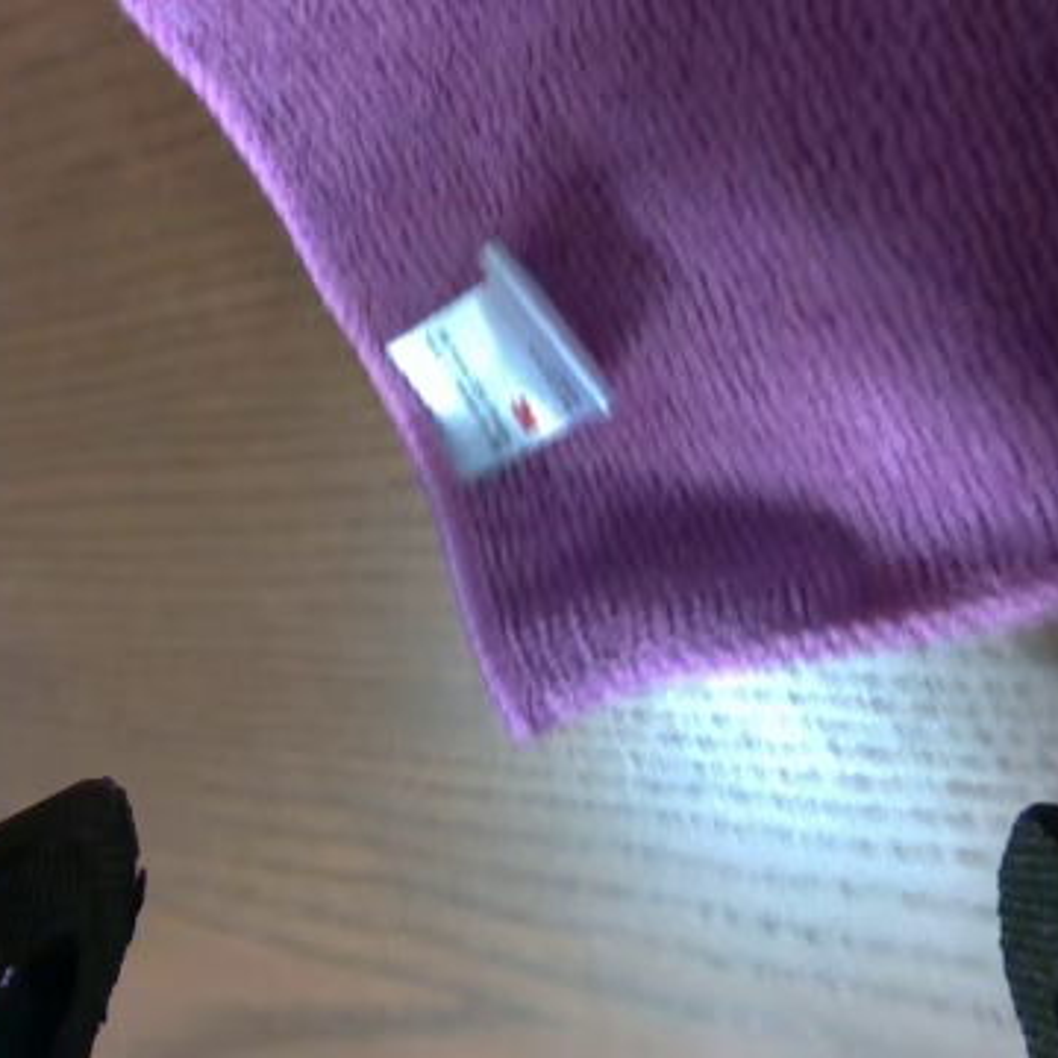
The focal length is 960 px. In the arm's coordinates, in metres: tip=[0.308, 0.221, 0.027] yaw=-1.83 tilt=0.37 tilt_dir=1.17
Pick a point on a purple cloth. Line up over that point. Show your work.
Purple cloth: pixel (1015, 268)
Spot straight below the gripper: (666, 690)
Offset right in the picture: about 0.034 m
Offset up in the picture: about 0.057 m
Picture right, in the arm's axes = (cos(yaw), sin(yaw)) = (cos(-1.83), sin(-1.83)) = (-0.256, -0.967)
Picture up, in the arm's axes = (-sin(yaw), cos(yaw)) = (0.967, -0.256)
Move = offset right * picture right + offset up * picture up = 0.034 * (-0.256, -0.967) + 0.057 * (0.967, -0.256) = (0.046, -0.047) m
Target = tip + move = (0.308, 0.221) + (0.046, -0.047) = (0.354, 0.174) m
Distance to move = sqrt(0.046^2 + (-0.047)^2) = 0.066 m
Lined up before the move (within 0.02 m)? 0.066 >= 0.02, so no
